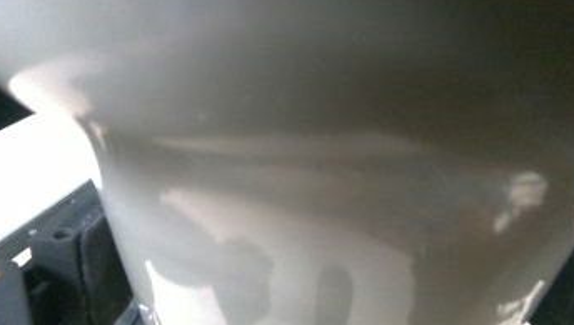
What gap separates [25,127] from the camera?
414 mm

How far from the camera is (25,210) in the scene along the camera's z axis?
0.302m

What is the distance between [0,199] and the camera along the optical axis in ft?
1.034

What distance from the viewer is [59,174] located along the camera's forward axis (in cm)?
34.2
